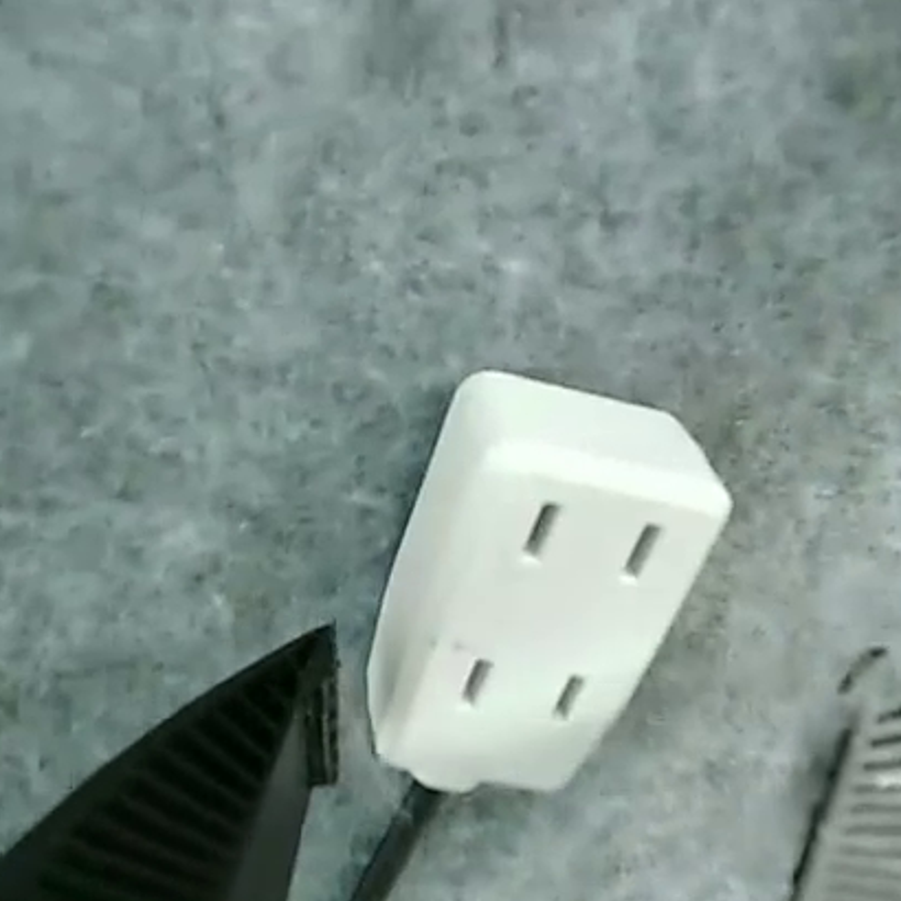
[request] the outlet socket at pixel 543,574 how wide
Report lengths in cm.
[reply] ~3.3cm
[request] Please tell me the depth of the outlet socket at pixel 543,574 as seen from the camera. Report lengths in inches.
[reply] ~4.3in
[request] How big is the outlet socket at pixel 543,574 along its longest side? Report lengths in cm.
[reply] ~5.1cm
